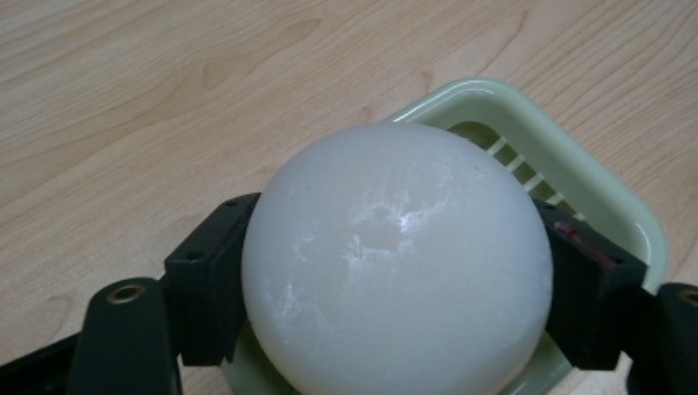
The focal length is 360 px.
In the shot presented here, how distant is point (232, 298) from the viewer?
0.245 feet

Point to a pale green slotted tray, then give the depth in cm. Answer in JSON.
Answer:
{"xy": [577, 176], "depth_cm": 11.0}

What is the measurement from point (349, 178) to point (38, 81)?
17.3cm

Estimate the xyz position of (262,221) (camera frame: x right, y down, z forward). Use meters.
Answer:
(-0.018, 0.005, 0.076)

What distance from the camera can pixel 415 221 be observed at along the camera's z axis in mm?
69

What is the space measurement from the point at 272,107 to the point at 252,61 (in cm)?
2.8

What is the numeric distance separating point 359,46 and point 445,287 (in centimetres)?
13.7

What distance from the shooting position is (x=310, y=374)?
0.212ft

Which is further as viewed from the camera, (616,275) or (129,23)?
(129,23)

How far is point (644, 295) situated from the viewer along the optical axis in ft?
0.215

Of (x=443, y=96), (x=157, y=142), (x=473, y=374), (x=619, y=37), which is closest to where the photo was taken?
(x=473, y=374)

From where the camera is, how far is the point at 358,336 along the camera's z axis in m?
0.063

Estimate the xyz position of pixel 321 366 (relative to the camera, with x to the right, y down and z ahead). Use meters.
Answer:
(-0.005, 0.030, 0.063)

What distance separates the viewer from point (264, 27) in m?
0.174

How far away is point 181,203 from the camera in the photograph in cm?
13.8

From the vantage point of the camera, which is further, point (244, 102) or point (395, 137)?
point (244, 102)

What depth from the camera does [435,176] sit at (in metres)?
0.073

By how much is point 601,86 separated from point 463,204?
5.42 inches
